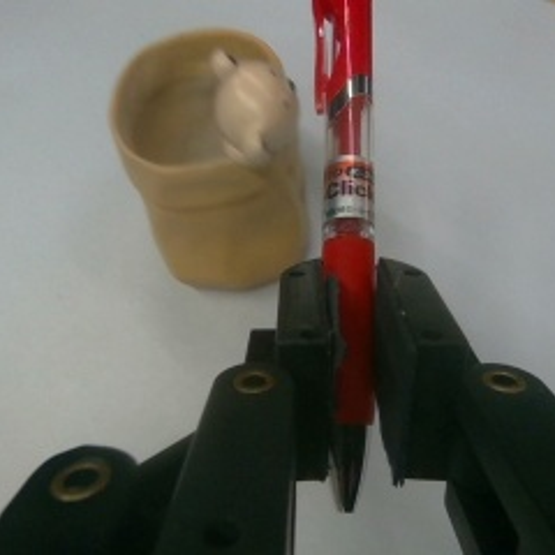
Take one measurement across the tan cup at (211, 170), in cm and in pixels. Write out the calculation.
Actual size: about 10.6 cm
Edges: (184, 36), (236, 287)
Apparent size = sqrt((236 - 184)^2 + (287 - 36)^2) = 256 px
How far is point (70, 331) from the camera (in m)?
0.228
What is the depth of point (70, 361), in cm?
22.0
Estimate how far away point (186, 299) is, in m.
0.233
